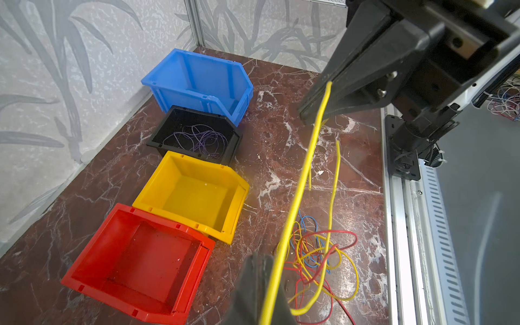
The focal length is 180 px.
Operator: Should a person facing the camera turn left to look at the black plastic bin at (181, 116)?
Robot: no
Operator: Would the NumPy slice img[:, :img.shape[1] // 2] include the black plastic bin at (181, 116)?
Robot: yes
